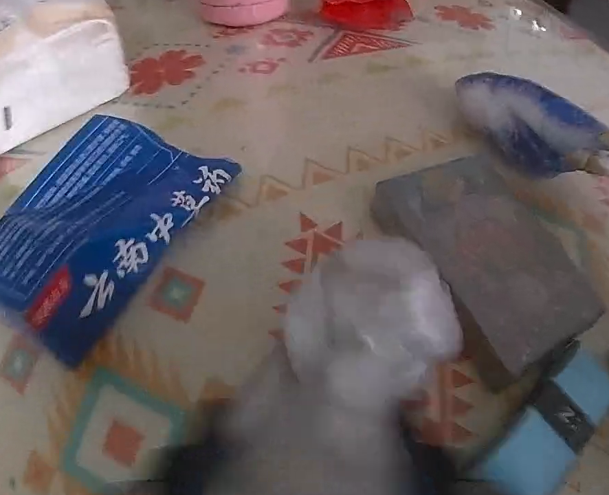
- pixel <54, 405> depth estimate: 12.3 centimeters.
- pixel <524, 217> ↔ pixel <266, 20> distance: 22.8 centimeters.
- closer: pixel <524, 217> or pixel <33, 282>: Pixel <33, 282>.
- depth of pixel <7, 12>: 17.3 centimeters.
